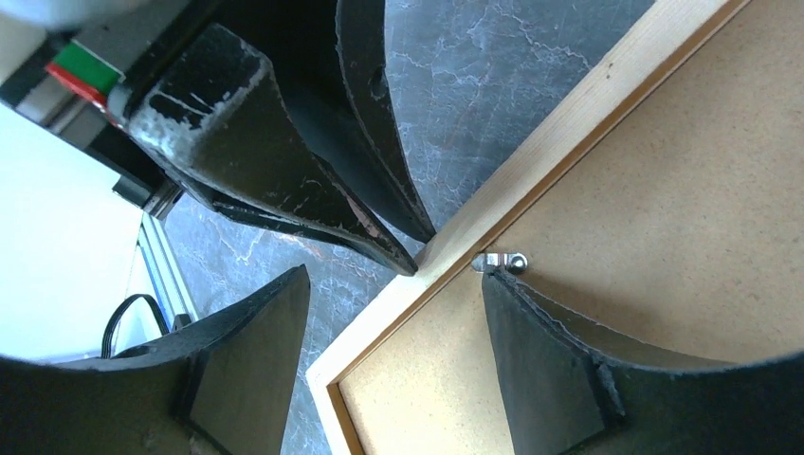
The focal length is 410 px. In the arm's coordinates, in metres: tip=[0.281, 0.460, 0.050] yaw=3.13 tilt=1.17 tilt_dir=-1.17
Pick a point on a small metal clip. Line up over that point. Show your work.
Small metal clip: pixel (509, 260)
Where the gripper would land: (404, 275)
Offset right in the picture: about 0.031 m
Offset up in the picture: about 0.005 m
Picture right, in the arm's axes = (cos(yaw), sin(yaw)) = (cos(3.13), sin(3.13)) = (-1.000, 0.012)
Picture up, in the arm's axes = (-sin(yaw), cos(yaw)) = (-0.012, -1.000)
Move = offset right * picture right + offset up * picture up = 0.031 * (-1.000, 0.012) + 0.005 * (-0.012, -1.000) = (-0.031, -0.005) m
New position = tip + move = (0.281, 0.460) + (-0.031, -0.005) = (0.250, 0.455) m
Distance to move = sqrt((-0.031)^2 + (-0.005)^2) = 0.031 m
Already lined up (within 0.02 m)? 0.031 >= 0.02, so no
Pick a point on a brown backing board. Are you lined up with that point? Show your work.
Brown backing board: pixel (660, 239)
Where the gripper would land: (404, 275)
Offset right in the picture: about 0.079 m
Offset up in the picture: about 0.010 m
Picture right, in the arm's axes = (cos(yaw), sin(yaw)) = (cos(3.13), sin(3.13)) = (-1.000, 0.012)
Picture up, in the arm's axes = (-sin(yaw), cos(yaw)) = (-0.012, -1.000)
Move = offset right * picture right + offset up * picture up = 0.079 * (-1.000, 0.012) + 0.010 * (-0.012, -1.000) = (-0.079, -0.009) m
New position = tip + move = (0.281, 0.460) + (-0.079, -0.009) = (0.202, 0.451) m
Distance to move = sqrt((-0.079)^2 + (-0.009)^2) = 0.080 m
Lined up (within 0.02 m)? 0.080 >= 0.02, so no
